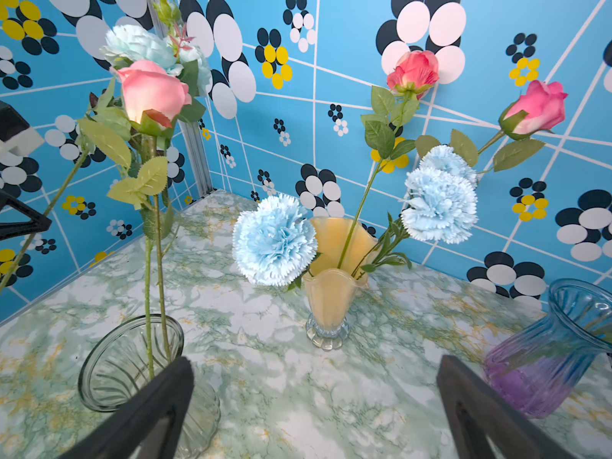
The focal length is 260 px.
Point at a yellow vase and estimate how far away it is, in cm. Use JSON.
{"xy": [331, 285], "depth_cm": 37.5}
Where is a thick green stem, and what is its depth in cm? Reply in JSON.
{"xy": [349, 241], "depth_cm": 44.9}
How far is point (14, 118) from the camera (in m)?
0.279
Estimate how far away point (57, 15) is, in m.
0.528
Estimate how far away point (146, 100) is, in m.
0.228
